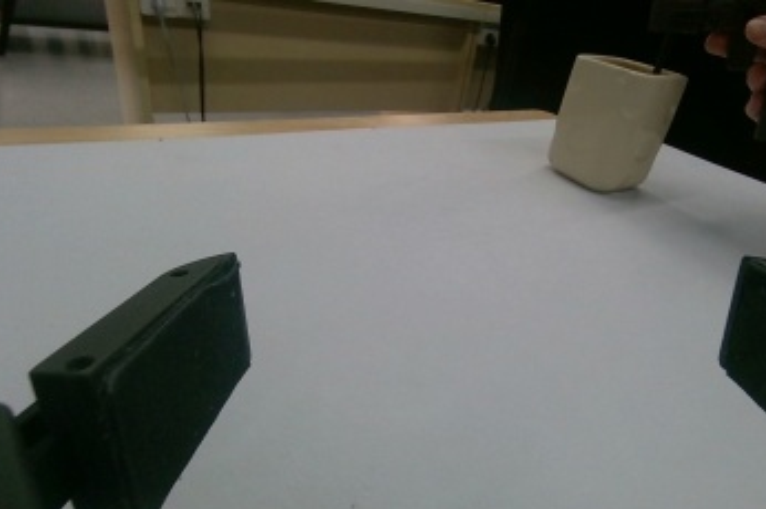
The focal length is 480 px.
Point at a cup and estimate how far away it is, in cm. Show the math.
Location: (620, 100)
Edge pixels: (560, 107), (663, 141)
Span in the image = √((663 − 560)² + (141 − 107)²) = 108 px
Physical span ≈ 9.9 cm
Depth = focal length × physical span / span in the image = 480 × 9.9 / 108 = 44.0 cm
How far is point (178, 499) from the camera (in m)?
0.152
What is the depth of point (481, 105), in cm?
206.6
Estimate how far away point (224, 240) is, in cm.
28.0
